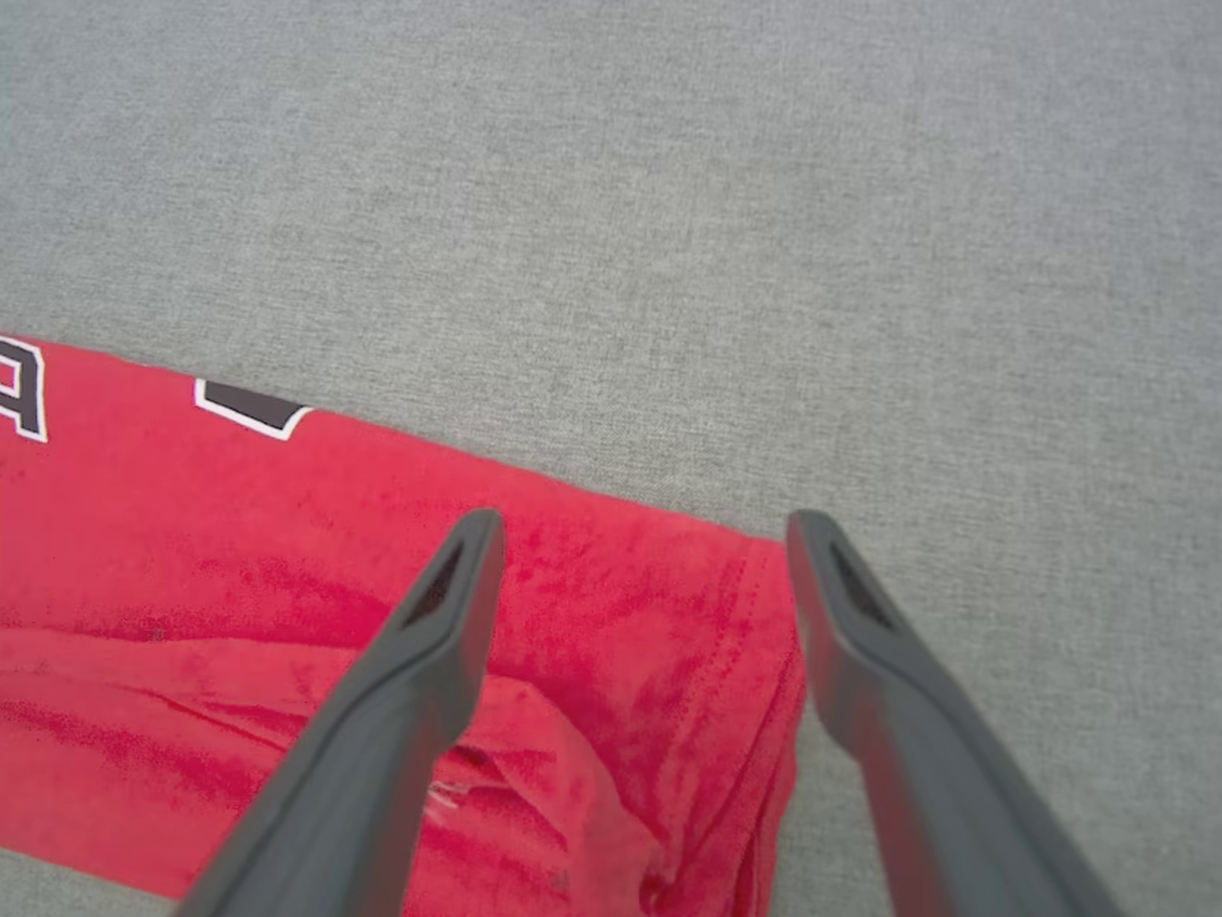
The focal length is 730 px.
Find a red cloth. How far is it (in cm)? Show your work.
Pixel: (71, 573)
Edge pixels: (147, 888), (287, 406)
Apparent size = √((287 − 147)² + (888 − 406)²) = 502 px
Real size ≈ 13.2 cm
Depth = focal length × real size / apparent size = 730 × 13.2 / 502 = 19.2 cm
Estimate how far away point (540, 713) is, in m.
0.17
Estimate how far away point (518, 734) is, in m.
0.17
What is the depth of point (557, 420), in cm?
21.0
